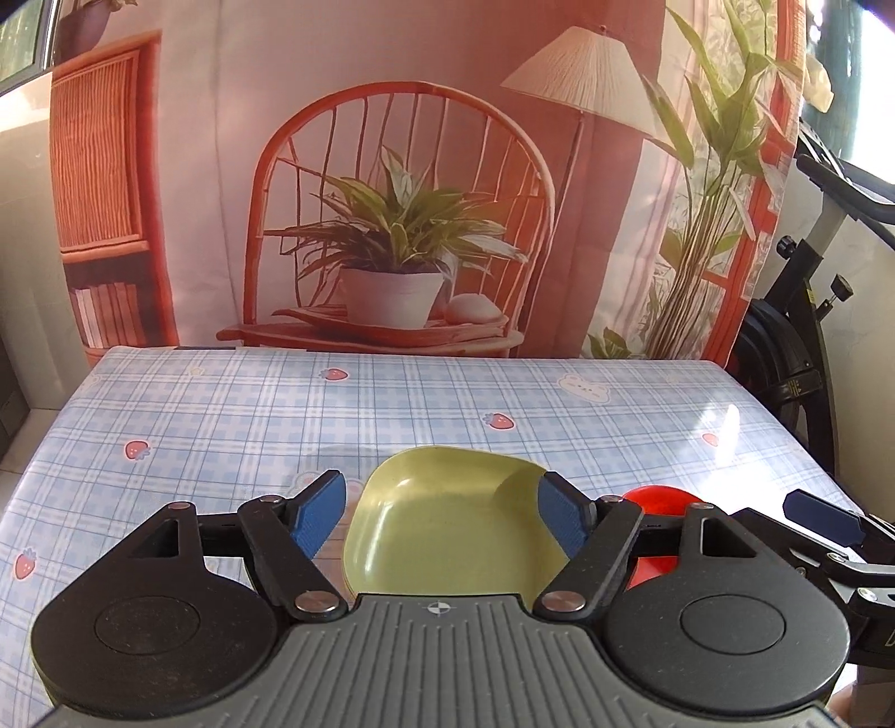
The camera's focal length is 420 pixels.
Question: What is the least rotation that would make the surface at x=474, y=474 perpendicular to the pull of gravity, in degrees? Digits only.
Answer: 53

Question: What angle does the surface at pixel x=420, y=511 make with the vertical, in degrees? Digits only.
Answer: 82

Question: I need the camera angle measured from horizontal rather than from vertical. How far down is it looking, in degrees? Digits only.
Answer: 31

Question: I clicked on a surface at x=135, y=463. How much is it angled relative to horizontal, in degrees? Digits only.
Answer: 0

